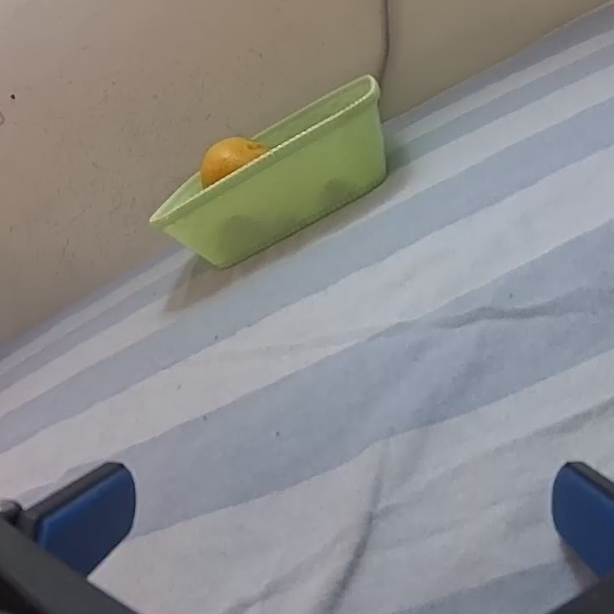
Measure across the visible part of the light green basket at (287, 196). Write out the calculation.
Physical size ≈ 15.0 cm
Edge pixels: (179, 240), (380, 124)
Apparent size = √((380 - 179)² + (240 - 124)²) = 232 px
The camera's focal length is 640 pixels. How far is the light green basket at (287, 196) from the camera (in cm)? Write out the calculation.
Depth = focal length · physical size / apparent size = 640 · 15.0 / 232 = 41.4 cm
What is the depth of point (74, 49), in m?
0.54
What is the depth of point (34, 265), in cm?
64.6
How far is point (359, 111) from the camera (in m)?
0.37
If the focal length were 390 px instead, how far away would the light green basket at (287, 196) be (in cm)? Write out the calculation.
Depth = focal length · physical size / apparent size = 390 · 15.0 / 232 = 25.2 cm
